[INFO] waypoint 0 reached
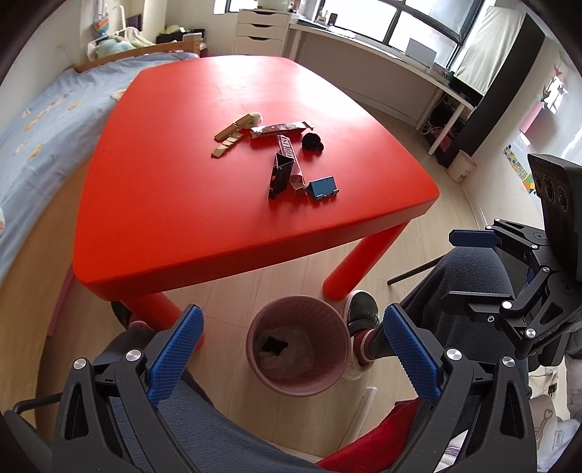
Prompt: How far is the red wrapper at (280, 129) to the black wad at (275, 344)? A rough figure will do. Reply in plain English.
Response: They're about 20 inches apart.

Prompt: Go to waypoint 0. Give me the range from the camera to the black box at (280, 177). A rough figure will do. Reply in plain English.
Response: That's 8 inches.

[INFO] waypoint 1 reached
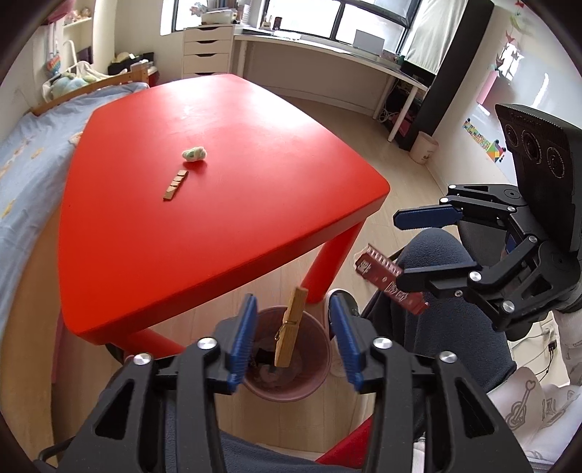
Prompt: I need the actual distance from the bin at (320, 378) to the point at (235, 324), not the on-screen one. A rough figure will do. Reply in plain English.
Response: 16 inches or so.

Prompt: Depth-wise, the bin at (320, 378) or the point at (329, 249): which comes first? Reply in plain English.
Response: The bin at (320, 378) is the nearer one.

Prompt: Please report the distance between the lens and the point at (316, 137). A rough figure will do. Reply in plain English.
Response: Roughly 16 inches from the viewpoint.

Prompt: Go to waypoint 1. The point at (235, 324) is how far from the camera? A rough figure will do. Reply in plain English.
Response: Its depth is about 4 inches.

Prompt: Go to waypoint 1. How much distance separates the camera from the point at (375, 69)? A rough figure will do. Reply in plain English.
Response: About 57 inches from the camera.

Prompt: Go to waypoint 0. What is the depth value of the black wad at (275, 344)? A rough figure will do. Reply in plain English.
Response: I'd estimate 22 inches.

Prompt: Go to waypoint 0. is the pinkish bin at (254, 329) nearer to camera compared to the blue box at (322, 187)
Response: no

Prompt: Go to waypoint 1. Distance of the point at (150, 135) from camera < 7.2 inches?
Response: no

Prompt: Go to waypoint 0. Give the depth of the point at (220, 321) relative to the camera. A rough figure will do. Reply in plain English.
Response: About 23 inches from the camera.

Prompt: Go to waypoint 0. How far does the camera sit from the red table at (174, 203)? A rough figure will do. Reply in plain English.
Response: I'd estimate 8 inches.

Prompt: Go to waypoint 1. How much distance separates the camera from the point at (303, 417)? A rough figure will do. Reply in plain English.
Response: Estimated at 20 inches.

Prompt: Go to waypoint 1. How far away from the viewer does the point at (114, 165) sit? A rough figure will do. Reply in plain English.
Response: About 10 inches.

